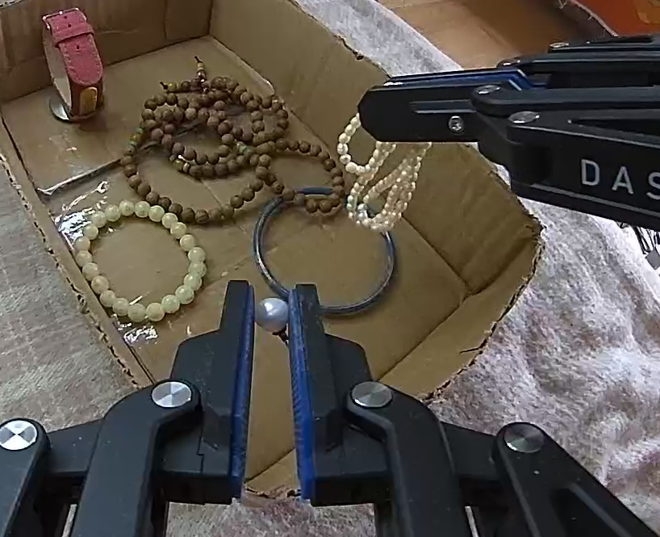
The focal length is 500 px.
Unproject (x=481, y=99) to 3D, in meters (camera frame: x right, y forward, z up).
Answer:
(0.042, 0.124, 0.043)

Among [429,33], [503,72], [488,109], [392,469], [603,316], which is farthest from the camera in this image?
[429,33]

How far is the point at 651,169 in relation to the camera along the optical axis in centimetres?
7.8

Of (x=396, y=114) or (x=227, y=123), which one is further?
(x=227, y=123)

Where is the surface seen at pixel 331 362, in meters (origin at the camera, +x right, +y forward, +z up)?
(0.000, 0.097, -0.018)

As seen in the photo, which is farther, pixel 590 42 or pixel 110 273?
pixel 110 273

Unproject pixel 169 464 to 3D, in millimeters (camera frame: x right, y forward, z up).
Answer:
(-24, 71, -32)

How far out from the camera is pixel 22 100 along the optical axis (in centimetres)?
23.1

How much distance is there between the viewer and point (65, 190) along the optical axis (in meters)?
0.216

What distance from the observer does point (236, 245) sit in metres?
0.231

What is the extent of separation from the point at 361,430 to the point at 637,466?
25.2 centimetres

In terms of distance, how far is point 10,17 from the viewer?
19.5 cm

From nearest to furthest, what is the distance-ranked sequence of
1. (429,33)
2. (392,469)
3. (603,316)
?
(392,469) → (603,316) → (429,33)

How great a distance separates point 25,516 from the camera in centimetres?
5.4

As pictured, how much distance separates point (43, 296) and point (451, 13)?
1233 mm

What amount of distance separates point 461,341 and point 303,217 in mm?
104

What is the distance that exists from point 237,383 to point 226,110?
0.214 m

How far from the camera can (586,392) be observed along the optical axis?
249 millimetres

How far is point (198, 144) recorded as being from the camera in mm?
250

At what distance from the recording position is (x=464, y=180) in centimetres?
23.2

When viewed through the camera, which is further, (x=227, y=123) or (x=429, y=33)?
(x=429, y=33)

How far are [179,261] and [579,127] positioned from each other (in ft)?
0.578

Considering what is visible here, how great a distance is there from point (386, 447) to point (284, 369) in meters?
0.134
